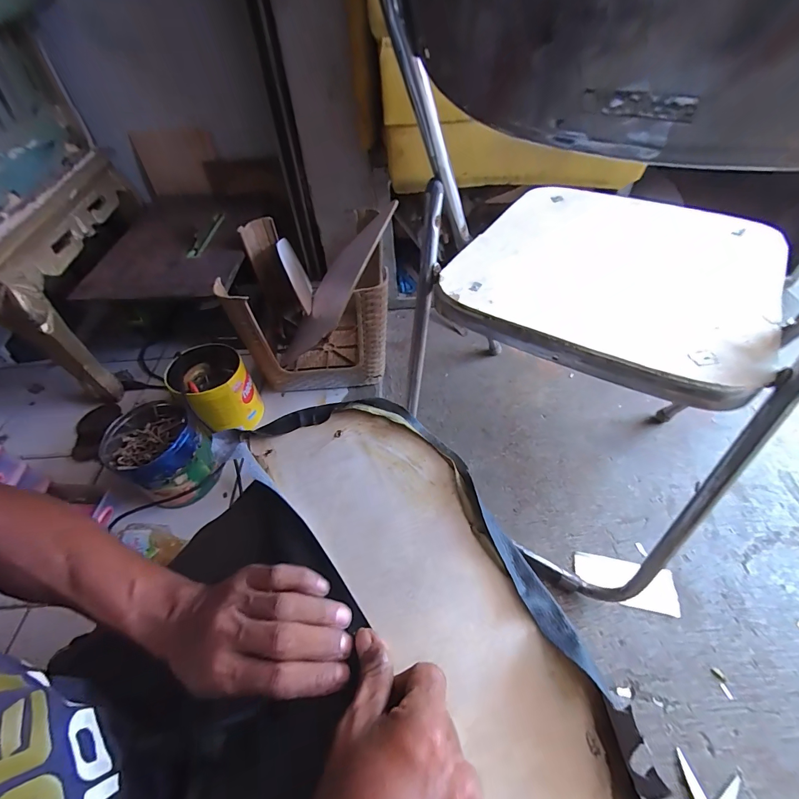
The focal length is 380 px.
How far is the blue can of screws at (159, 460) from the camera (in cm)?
72.6
